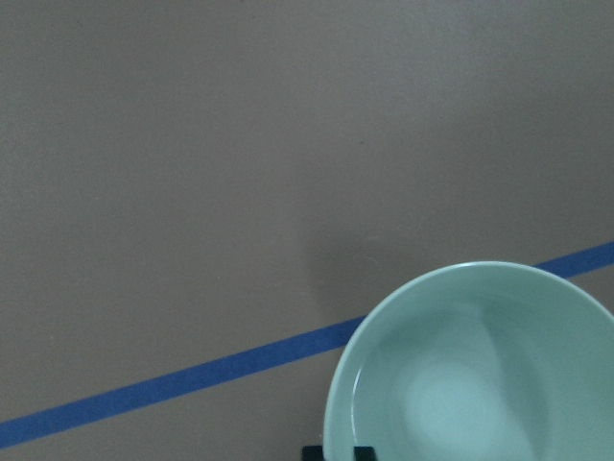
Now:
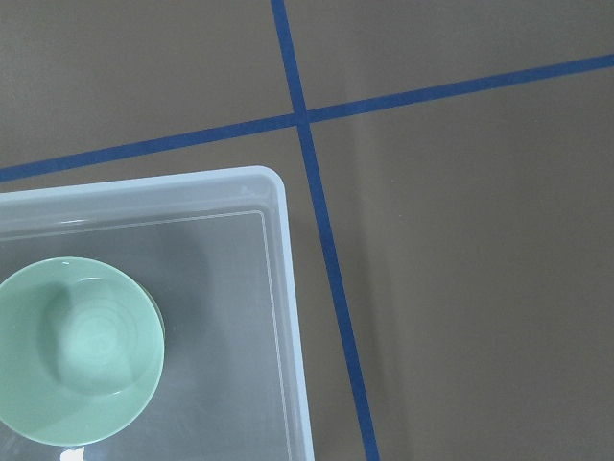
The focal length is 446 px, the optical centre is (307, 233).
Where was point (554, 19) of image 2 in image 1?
[341, 241]
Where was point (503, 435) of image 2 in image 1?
out of view
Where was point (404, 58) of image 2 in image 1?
[58, 341]
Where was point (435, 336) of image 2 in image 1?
out of view
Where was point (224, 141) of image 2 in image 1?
out of view
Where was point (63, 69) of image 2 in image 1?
out of view
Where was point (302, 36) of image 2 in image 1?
out of view
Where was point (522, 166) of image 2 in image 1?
out of view
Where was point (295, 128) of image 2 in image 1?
out of view
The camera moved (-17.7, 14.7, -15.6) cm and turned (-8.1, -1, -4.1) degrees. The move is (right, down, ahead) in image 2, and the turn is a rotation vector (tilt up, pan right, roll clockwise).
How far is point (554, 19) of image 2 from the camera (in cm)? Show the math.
In image 1: (341, 241)
Lens distortion: small
Corrected for the turn = (341, 241) rotated by (8.1, 1, 4.1) degrees = (351, 180)
Shift in x = 351 − 554 = -203 px
Pixels from centre = 351 − 307 = 44 px
Depth = (focal length × move right − pixels from centre × move ahead) ÷ shift = (446 × (-17.7) − 44 × (-15.6)) ÷ (-203) = (-7894.2 − (-686.4)) ÷ (-203) = -7207.8 ÷ (-203) = 35.5 cm
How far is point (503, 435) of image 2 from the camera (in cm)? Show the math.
In image 1: out of view, so can't triangulate
Depth ≈ 34.0 cm
